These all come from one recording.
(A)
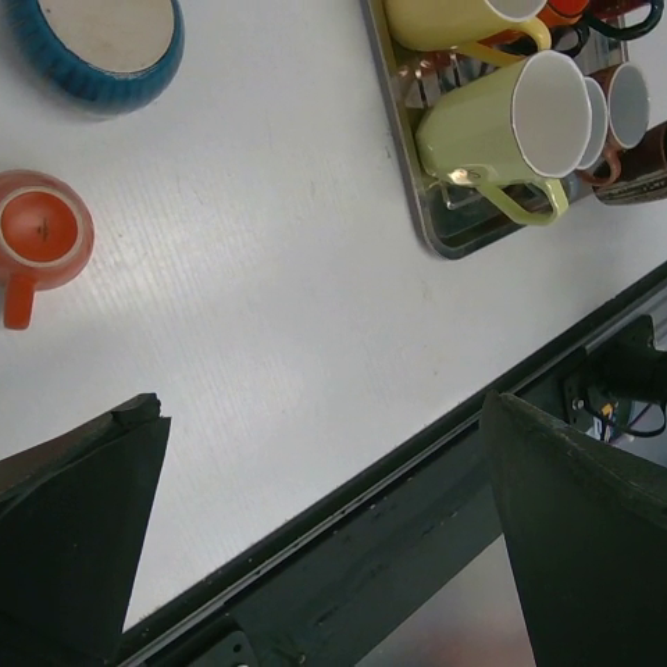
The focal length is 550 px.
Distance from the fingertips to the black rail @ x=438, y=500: 15.7 in.
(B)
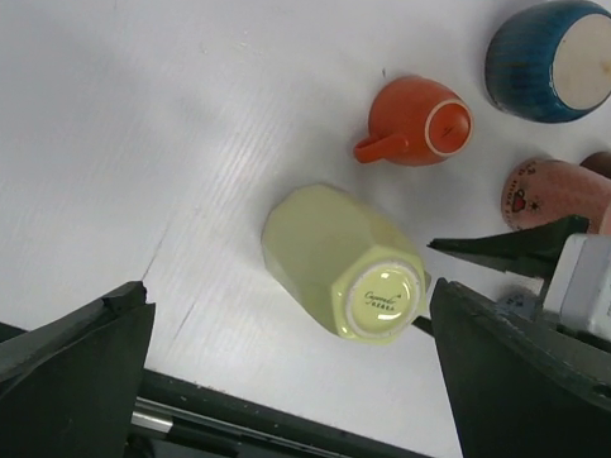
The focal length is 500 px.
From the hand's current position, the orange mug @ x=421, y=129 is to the right.
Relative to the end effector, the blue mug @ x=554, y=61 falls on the right.
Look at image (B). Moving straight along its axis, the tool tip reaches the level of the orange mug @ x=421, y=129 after 6.8 in.
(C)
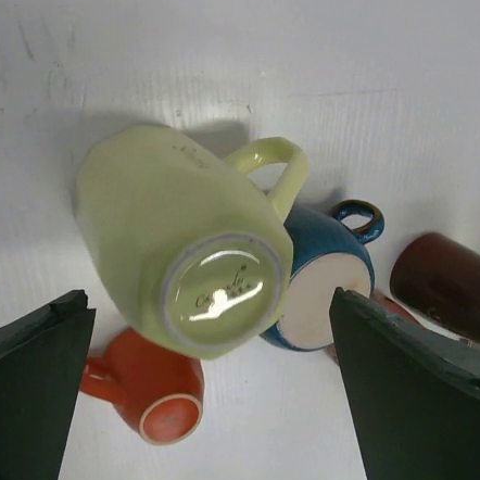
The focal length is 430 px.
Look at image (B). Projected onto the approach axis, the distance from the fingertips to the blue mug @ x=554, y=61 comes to 8.3 in.
